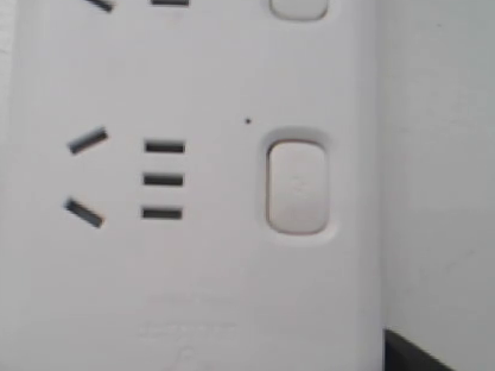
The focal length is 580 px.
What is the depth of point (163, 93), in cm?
10.9
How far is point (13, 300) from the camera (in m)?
0.101
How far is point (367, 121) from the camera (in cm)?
11.2
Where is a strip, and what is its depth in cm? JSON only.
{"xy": [183, 280], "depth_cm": 10.2}
